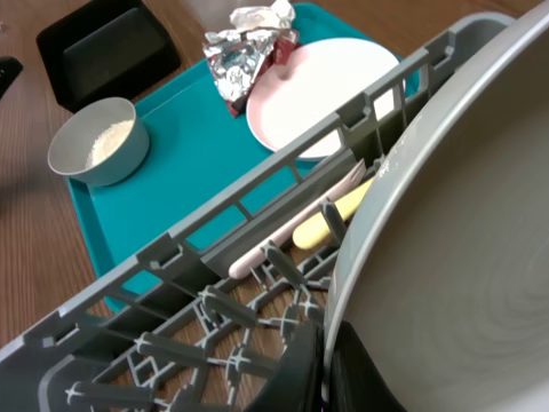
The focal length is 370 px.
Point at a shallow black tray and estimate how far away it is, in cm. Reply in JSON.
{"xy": [105, 47], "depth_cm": 64.6}
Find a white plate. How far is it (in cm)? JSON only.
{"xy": [336, 64], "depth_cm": 46.5}
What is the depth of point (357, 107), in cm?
30.2
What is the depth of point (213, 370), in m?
0.32
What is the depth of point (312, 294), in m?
0.33
